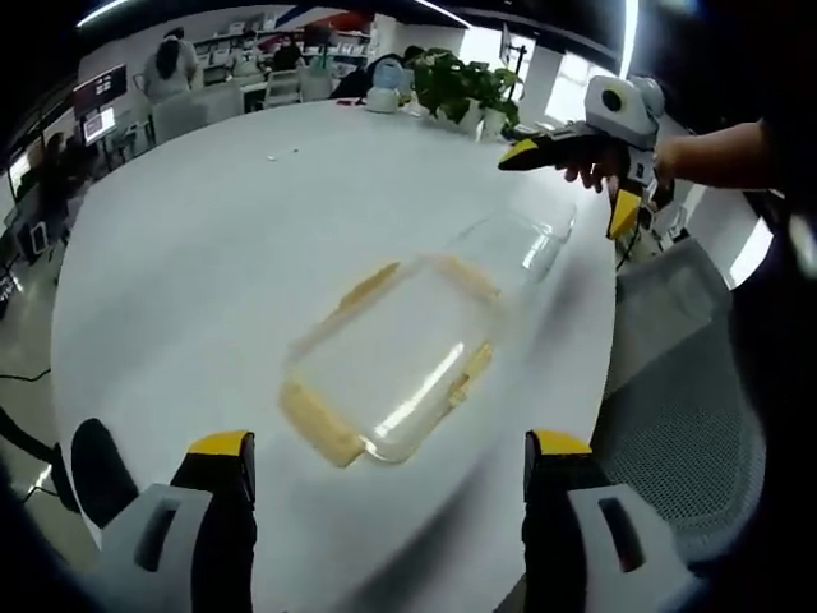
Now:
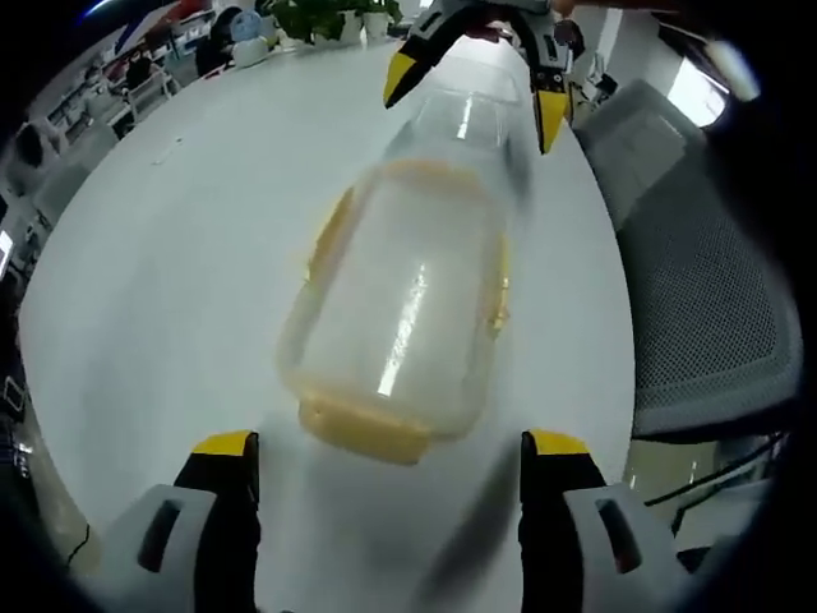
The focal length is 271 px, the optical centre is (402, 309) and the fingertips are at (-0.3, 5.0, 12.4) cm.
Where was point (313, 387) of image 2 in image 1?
[301, 378]
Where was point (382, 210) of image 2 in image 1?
[411, 290]
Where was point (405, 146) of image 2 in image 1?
[460, 246]
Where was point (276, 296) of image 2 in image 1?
[308, 309]
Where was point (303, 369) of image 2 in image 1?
[298, 366]
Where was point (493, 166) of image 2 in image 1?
[522, 293]
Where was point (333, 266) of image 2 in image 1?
[356, 312]
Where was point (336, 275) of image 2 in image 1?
[355, 318]
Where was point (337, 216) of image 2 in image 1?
[379, 277]
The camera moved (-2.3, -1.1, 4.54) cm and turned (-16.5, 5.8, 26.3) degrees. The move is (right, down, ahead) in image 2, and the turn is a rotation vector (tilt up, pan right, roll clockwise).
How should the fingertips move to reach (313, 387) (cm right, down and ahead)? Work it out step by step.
Match in image 1: (301, 378)
Lens distortion: too large to triangulate
Depth by eye ≈ 13.1 cm
Right of the camera ≈ -4.6 cm
Down from the camera ≈ 4.0 cm
Offset = (right, down, depth) − fingertips = (-4.6, 4.0, 13.1) − (-0.3, 5.0, 12.4) = (-4.3, -1.0, 0.7) cm
Between the fingers? maybe
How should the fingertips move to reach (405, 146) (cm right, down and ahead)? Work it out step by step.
Match in image 1: (460, 246)
Lens distortion: noticeable, but triangulation still works here
Corrected for the turn = (460, 246) rotated by (16.5, -5.8, -26.3) degrees = (381, 143)
Shift in x = 381 − 405 = -24 px
Pixels from centre = 381 − 402 = -21 px
Depth = (focal length × move right − pixels from centre × move ahead) / shift = (271 × (-2.3) − (-21) × 4.54) / (-24) = (-623.3 − (-95.34)) / (-24) = -527.96 / (-24) = 22.0 cm
Right of the camera ≈ 0.2 cm
Down from the camera ≈ -15.3 cm
Offset = (right, down, depth) − fingertips = (0.2, -15.3, 22.0) − (-0.3, 5.0, 12.4) = (0.5, -20.3, 9.6) cm
Between the fingers? no
